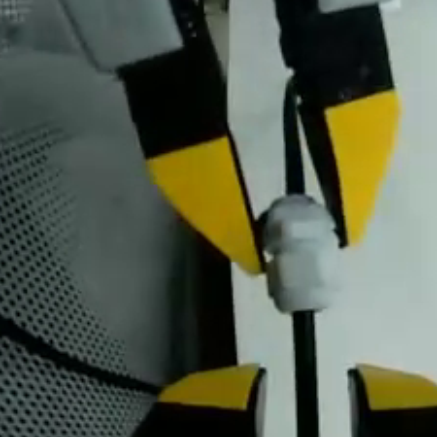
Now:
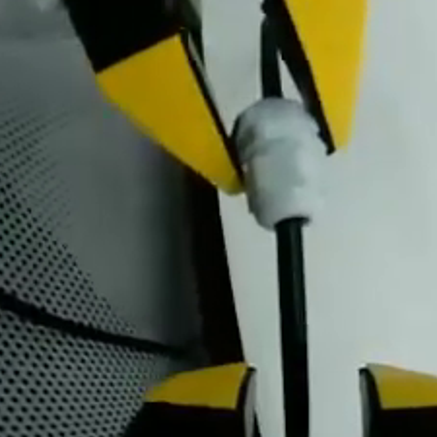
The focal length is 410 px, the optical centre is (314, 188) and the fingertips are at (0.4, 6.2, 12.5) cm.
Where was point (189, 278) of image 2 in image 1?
[189, 317]
